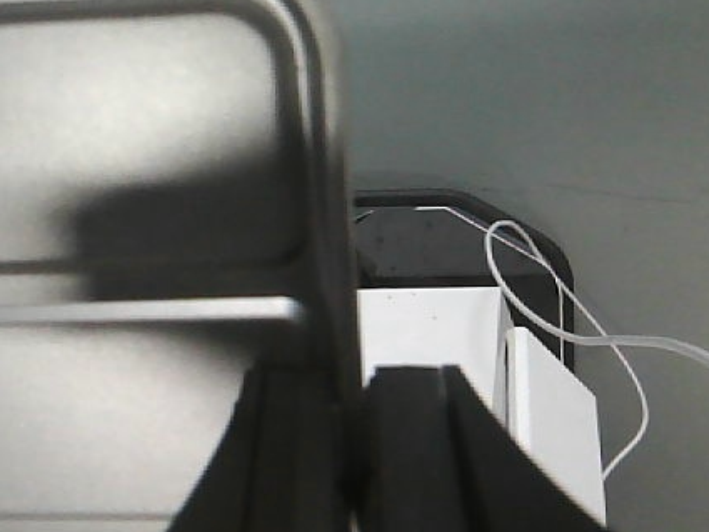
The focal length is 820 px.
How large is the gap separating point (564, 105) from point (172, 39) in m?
0.85

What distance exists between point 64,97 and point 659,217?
1055mm

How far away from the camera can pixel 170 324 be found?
131mm

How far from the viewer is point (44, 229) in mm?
128

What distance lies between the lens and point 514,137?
93.3 cm

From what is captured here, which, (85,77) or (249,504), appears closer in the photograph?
(249,504)

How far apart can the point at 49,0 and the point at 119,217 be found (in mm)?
33

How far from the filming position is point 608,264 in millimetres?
1106

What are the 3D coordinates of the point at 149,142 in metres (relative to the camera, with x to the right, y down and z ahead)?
(-0.030, -0.018, 0.121)

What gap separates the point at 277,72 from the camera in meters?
0.12

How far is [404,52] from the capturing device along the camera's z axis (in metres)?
0.93

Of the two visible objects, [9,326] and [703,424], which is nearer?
[9,326]

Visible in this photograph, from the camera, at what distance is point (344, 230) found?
0.397 ft

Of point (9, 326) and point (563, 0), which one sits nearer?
point (9, 326)

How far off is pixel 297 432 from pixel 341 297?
0.091ft

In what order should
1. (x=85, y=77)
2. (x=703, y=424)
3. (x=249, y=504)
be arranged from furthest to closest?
(x=703, y=424)
(x=85, y=77)
(x=249, y=504)

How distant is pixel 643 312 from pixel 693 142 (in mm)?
244

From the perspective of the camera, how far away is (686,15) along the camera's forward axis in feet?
3.06

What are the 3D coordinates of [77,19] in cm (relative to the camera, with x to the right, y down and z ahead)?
(-4.0, -3.5, 11.6)

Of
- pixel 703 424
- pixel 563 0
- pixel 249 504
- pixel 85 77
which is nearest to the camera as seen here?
pixel 249 504

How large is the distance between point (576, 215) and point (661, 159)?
0.419 ft

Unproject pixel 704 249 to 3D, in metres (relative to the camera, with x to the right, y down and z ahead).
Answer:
(0.457, -0.023, 1.094)

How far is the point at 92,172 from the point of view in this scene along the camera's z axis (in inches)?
4.89
